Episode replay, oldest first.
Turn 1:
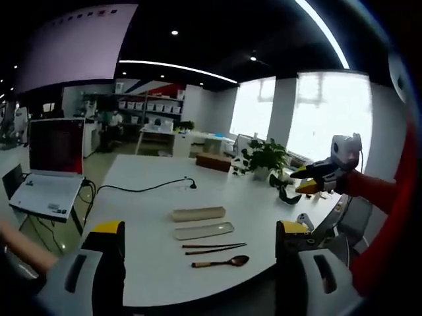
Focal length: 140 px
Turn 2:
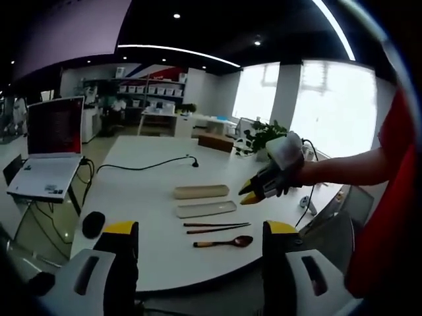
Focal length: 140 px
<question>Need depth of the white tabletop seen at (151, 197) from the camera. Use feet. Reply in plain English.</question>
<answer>The camera is separated from the white tabletop seen at (151, 197) by 1.6 feet.</answer>
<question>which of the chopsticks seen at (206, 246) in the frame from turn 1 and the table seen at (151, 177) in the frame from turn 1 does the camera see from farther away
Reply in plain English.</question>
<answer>Depth comparison of the chopsticks seen at (206, 246) in the frame from turn 1 and the table seen at (151, 177) in the frame from turn 1: the farther is the table.</answer>
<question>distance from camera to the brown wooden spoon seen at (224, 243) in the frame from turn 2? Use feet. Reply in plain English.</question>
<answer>Seen from the camera, the brown wooden spoon seen at (224, 243) in the frame from turn 2 lies at a depth of 1.2 feet.</answer>
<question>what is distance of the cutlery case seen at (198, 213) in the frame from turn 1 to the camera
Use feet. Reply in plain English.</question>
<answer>The camera sees the cutlery case seen at (198, 213) in the frame from turn 1 at a depth of 1.9 feet.</answer>
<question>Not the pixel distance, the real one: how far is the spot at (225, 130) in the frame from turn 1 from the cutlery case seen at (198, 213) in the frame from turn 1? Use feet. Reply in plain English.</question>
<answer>The spot at (225, 130) in the frame from turn 1 and the cutlery case seen at (198, 213) in the frame from turn 1 sit about 16.0 feet from each other.</answer>
